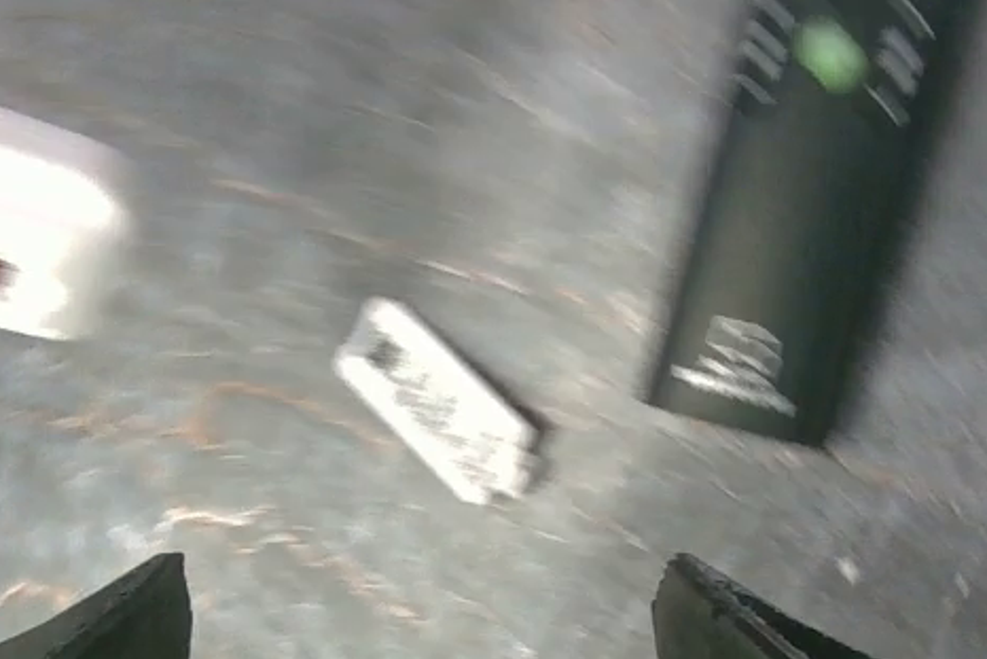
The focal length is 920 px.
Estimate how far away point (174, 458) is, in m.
0.279
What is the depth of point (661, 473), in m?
0.203
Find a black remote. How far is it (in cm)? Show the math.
Position in the image: (856, 18)
Edges: (718, 150), (910, 209)
Size in the image = √((910 - 718)² + (209 - 150)²) = 201 px
Physical size ≈ 3.7 cm
Depth = focal length × physical size / size in the image = 920 × 3.7 / 201 = 16.9 cm
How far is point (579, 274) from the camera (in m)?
0.209
